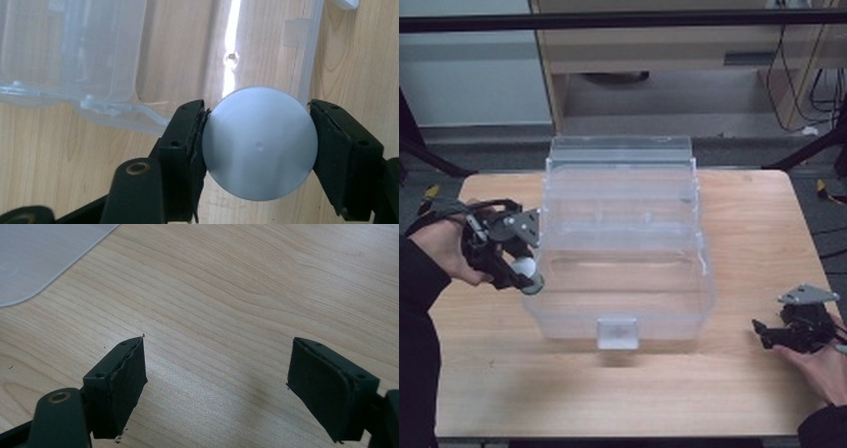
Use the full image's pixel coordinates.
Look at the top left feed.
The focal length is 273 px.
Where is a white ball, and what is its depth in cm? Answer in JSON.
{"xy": [259, 141], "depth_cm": 8.9}
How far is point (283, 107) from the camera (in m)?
0.089
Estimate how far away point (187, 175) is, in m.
0.076
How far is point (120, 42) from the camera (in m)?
0.316
